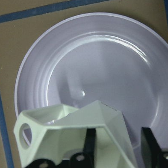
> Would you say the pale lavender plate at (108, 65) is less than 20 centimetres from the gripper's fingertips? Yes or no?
yes
